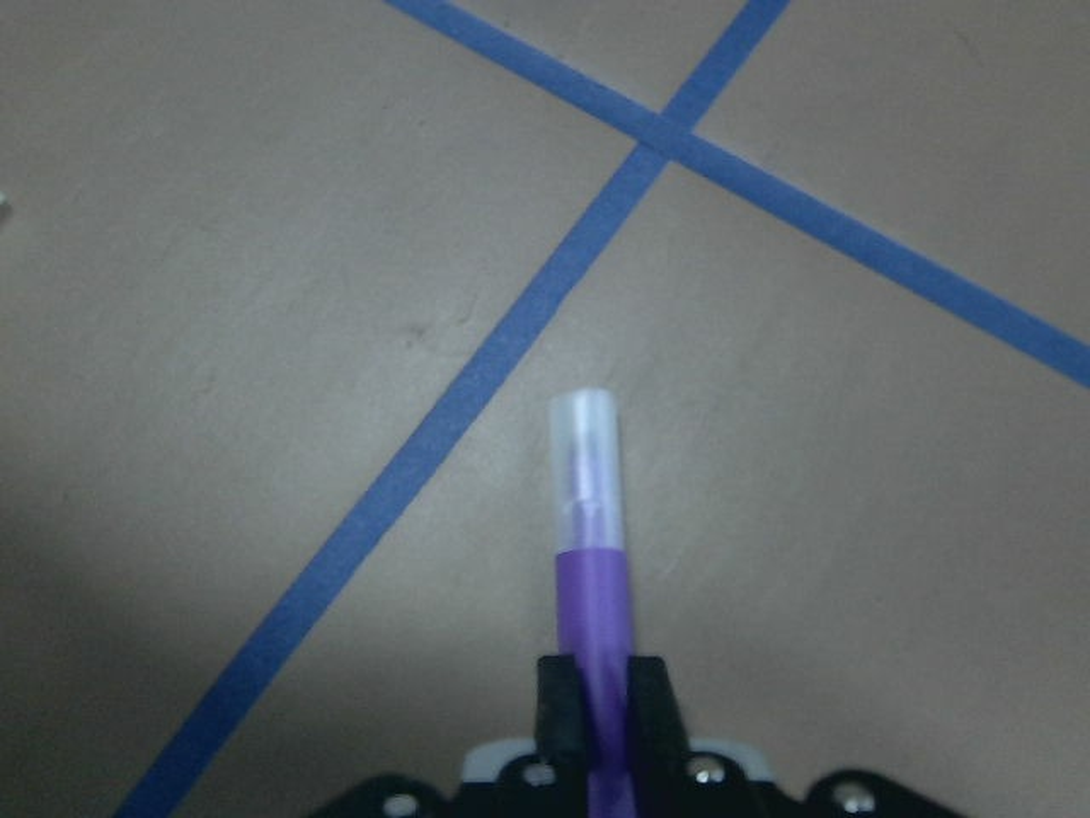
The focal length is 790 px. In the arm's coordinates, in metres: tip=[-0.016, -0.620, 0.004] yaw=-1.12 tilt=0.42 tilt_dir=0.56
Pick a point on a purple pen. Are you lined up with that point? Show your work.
Purple pen: pixel (591, 563)
Going straight down, the gripper lands at: (609, 694)
Error right in the image ≈ -0.003 m
Error up in the image ≈ 0.026 m
Image right, in the arm's axes = (cos(yaw), sin(yaw)) = (cos(-1.12), sin(-1.12)) = (0.436, -0.900)
Image up, in the arm's axes = (-sin(yaw), cos(yaw)) = (0.900, 0.436)
Move = error right × image right + error up × image up = -0.003 × (0.436, -0.900) + 0.026 × (0.900, 0.436) = (0.022, 0.014) m
New position = tip + move = (-0.016, -0.620) + (0.022, 0.014) = (0.006, -0.606) m
Distance to move = √(0.022² + 0.014²) = 0.026 m
Lined up (within 0.02 m)? 0.026 ≥ 0.02, so no
